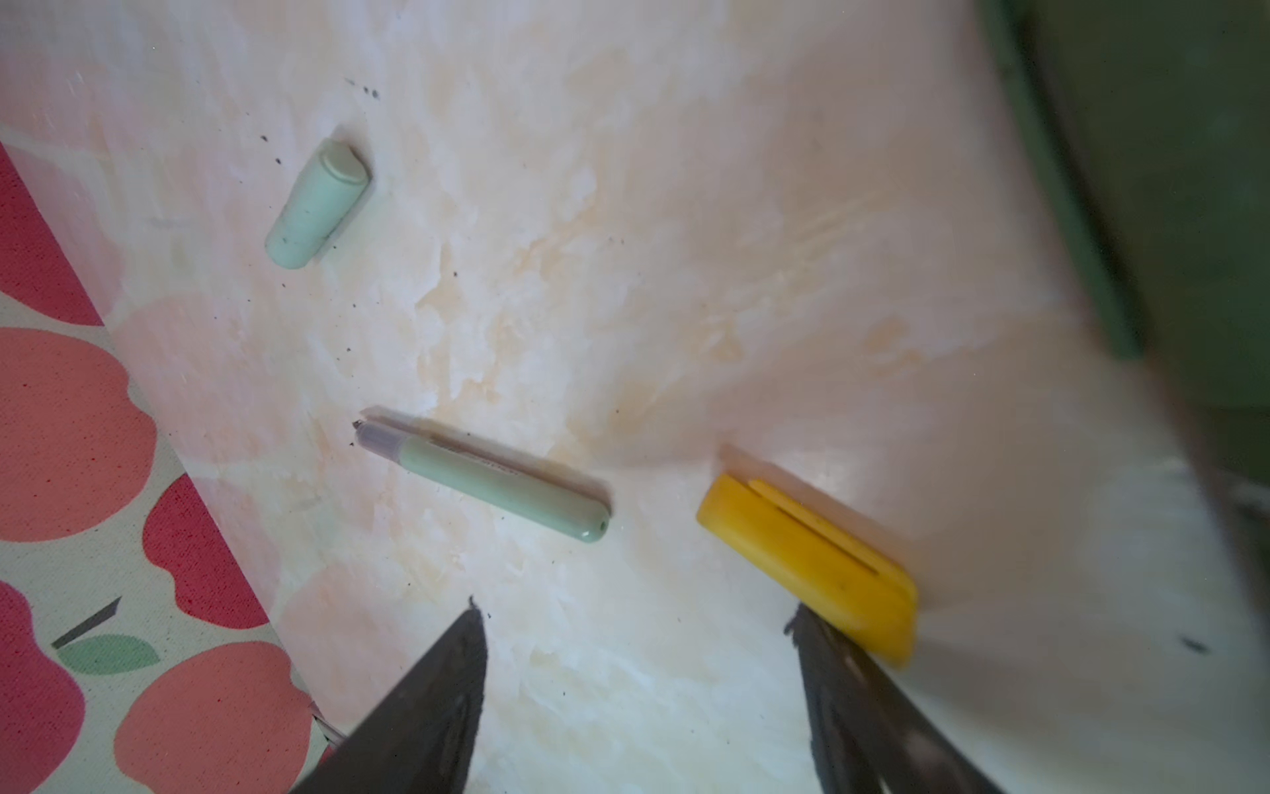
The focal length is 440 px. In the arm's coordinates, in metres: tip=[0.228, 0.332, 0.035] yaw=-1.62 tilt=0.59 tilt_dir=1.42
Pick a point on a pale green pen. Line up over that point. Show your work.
Pale green pen: pixel (495, 482)
Going straight down, the gripper lands at: (682, 564)
Gap right in the picture ≈ -0.056 m
Gap up in the picture ≈ 0.006 m
Picture right, in the arm's axes = (cos(yaw), sin(yaw)) = (cos(-1.62), sin(-1.62)) = (-0.049, -0.999)
Picture up, in the arm's axes = (-sin(yaw), cos(yaw)) = (0.999, -0.049)
Move = gap right × picture right + gap up × picture up = -0.056 × (-0.049, -0.999) + 0.006 × (0.999, -0.049) = (0.009, 0.056) m
Goal = tip + move = (0.228, 0.332) + (0.009, 0.056) = (0.237, 0.388) m
Length of the move = √(0.009² + 0.056²) = 0.057 m
Lined up to begin with (within 0.02 m)? 0.057 ≥ 0.02, so no
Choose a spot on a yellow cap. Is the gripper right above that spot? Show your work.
Yellow cap: pixel (811, 563)
Going straight down, the gripper lands at: (682, 564)
Gap right in the picture ≈ 0.029 m
Gap up in the picture ≈ 0.021 m
Picture right, in the arm's axes = (cos(yaw), sin(yaw)) = (cos(-1.62), sin(-1.62)) = (-0.049, -0.999)
Picture up, in the arm's axes = (-sin(yaw), cos(yaw)) = (0.999, -0.049)
Move = gap right × picture right + gap up × picture up = 0.029 × (-0.049, -0.999) + 0.021 × (0.999, -0.049) = (0.020, -0.030) m
Goal = tip + move = (0.228, 0.332) + (0.020, -0.030) = (0.248, 0.302) m
Length of the move = √(0.020² + (-0.030)²) = 0.036 m
Lined up (within 0.02 m)? 0.036 ≥ 0.02, so no
